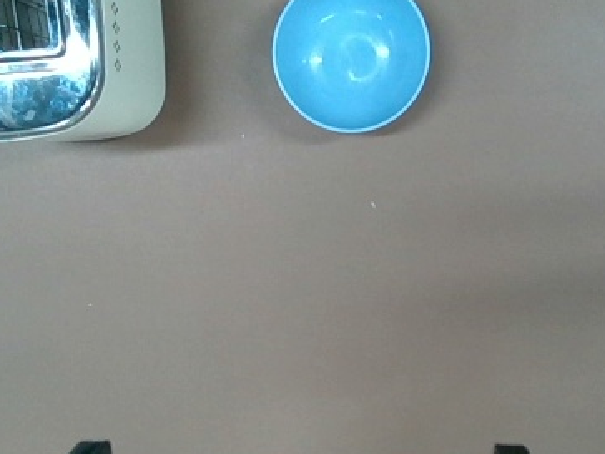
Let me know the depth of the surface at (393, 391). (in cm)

About 64.4cm.

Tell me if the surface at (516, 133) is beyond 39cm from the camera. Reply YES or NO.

YES.

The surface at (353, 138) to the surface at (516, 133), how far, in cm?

About 15.5cm.

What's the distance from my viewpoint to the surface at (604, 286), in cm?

About 61.3cm.

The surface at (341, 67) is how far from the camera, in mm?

About 590mm.

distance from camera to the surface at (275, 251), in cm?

About 63.4cm.

